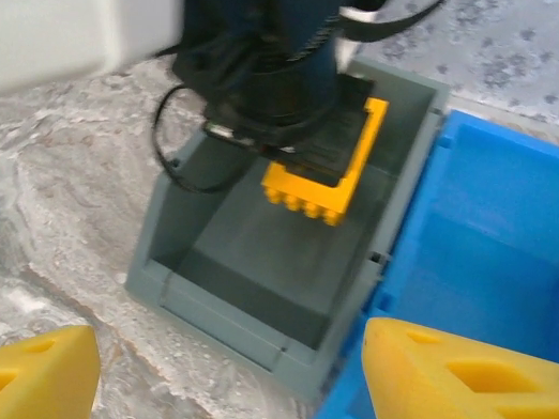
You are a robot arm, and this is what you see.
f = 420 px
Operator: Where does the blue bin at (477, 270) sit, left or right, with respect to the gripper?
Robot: right
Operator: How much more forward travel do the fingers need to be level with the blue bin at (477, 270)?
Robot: 21.8 cm
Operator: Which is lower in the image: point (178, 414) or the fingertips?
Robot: point (178, 414)
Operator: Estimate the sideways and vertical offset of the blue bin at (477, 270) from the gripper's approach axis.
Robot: right 21.5 cm, then down 14.7 cm
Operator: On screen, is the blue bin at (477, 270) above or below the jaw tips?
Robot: above
